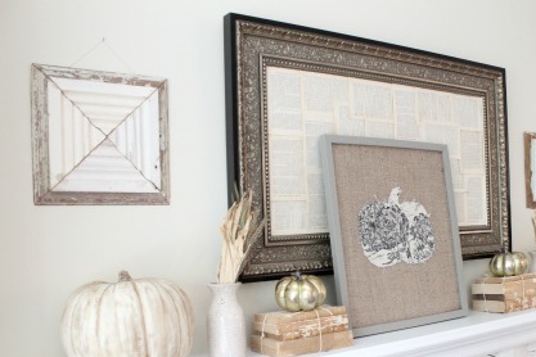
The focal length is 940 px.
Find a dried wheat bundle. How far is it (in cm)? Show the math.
Location: (238, 238)
Endpoints: (226, 281), (250, 191)
Span in the image = √((250 - 226)² + (281 - 191)²) = 93 px
True span ≈ 20.1 cm
Distance from the camera = focal length × true span / span in the image = 940 × 20.1 / 93 = 203.2 cm
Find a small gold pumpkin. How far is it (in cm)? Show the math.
Location: (300, 293)
Endpoints: (275, 293), (325, 292)
Span in the image = √((325 - 275)² + (293 - 292)²) = 50 px
True span ≈ 11.2 cm
Distance from the camera = focal length × true span / span in the image = 940 × 11.2 / 50 = 210.6 cm
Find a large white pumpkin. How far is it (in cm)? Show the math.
Location: (127, 330)
Endpoints: (62, 337), (193, 324)
Span in the image = √((193 - 62)² + (337 - 324)²) = 132 px
True span ≈ 25.4 cm
Distance from the camera = focal length × true span / span in the image = 940 × 25.4 / 132 = 180.9 cm
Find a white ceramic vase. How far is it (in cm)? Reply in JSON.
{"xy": [226, 325], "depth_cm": 199.7}
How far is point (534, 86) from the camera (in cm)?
306.8
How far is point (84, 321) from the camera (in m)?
1.792
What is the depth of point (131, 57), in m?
2.031
